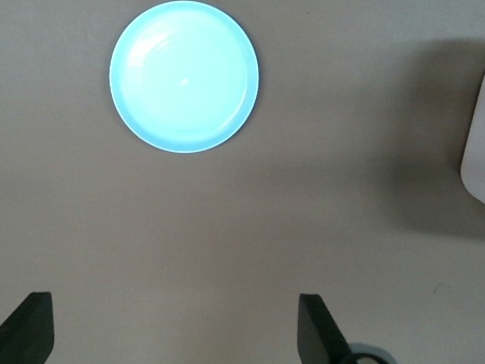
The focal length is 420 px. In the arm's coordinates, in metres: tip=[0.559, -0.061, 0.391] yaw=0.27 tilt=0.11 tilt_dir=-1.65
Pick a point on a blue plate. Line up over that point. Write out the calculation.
Blue plate: at (184, 63)
Going straight down, the gripper lands at: (204, 149)
Gap right in the picture ≈ -0.023 m
Gap up in the picture ≈ 0.112 m
Picture right, in the arm's axes = (cos(yaw), sin(yaw)) = (cos(0.27), sin(0.27)) = (0.964, 0.267)
Picture up, in the arm's axes = (-sin(yaw), cos(yaw)) = (-0.267, 0.964)
Move = gap right × picture right + gap up × picture up = -0.023 × (0.964, 0.267) + 0.112 × (-0.267, 0.964) = (-0.052, 0.102) m
Goal = tip + move = (0.559, -0.061) + (-0.052, 0.102) = (0.507, 0.041) m
Distance to move = √((-0.052)² + 0.102²) = 0.114 m
Lined up before moving (within 0.02 m)? 0.114 ≥ 0.02, so no
